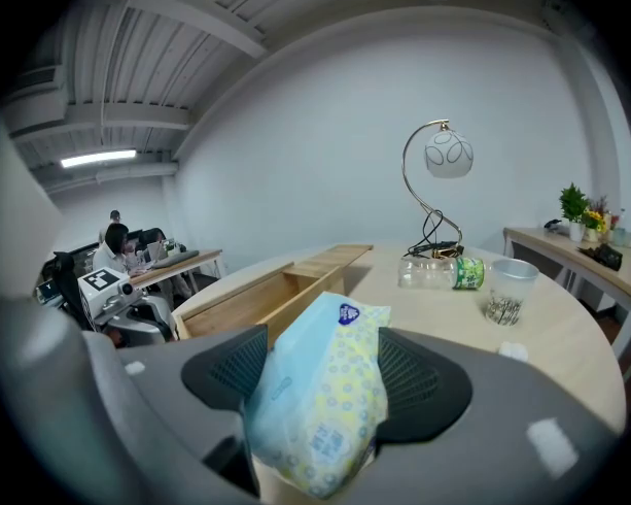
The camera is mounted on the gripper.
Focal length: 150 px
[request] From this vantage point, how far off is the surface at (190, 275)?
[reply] It's roughly 2.042 meters from the lens.
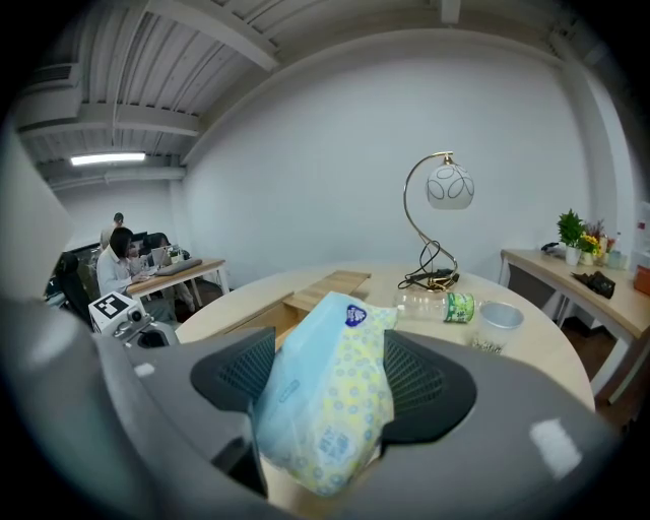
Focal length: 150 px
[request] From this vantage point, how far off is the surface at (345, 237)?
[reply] It's roughly 1.223 meters from the lens.
